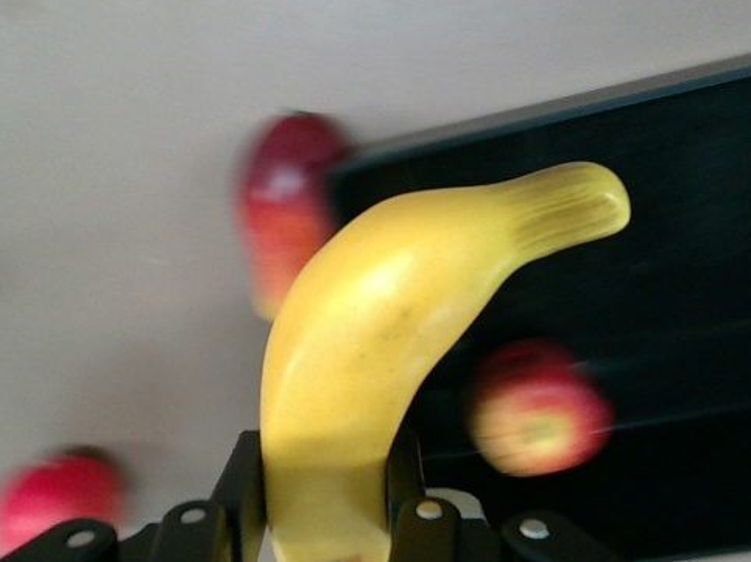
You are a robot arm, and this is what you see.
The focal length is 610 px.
Q1. Let's figure out how wide the apple at <539, 416> is.
A1. Around 2.9 in.

Q2. In this picture, how far from the camera is the apple at <539, 416>?
A2. Around 12.9 in.

